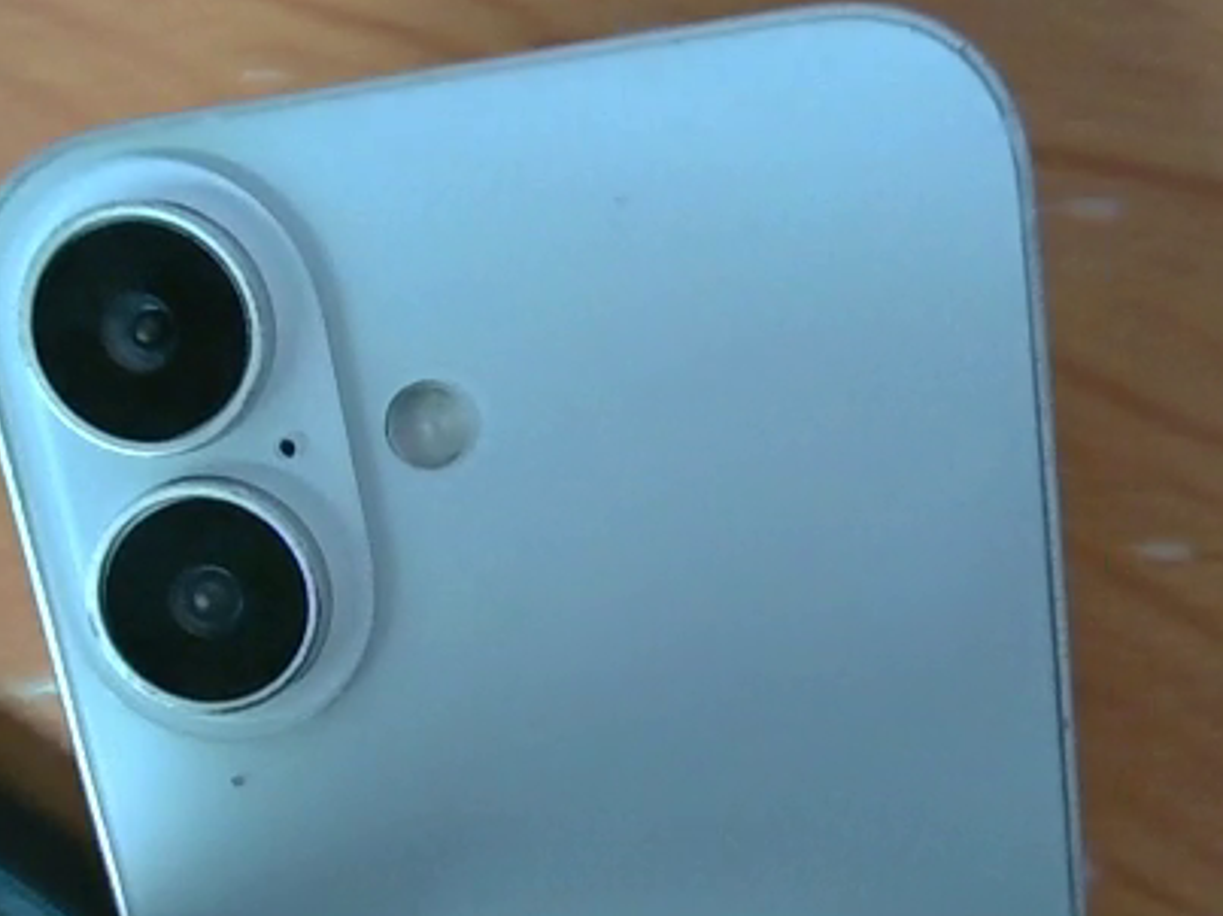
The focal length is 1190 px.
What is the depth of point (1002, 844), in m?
0.082
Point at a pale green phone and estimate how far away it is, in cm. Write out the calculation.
Pixel: (587, 744)
Edge pixels: (74, 744), (1067, 671)
Apparent size = sqrt((1067 - 74)^2 + (744 - 671)^2) = 996 px
Actual size: about 6.9 cm
Depth = focal length * actual size / apparent size = 1190 * 6.9 / 996 = 8.2 cm
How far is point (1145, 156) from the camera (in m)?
0.096
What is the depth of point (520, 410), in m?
0.077
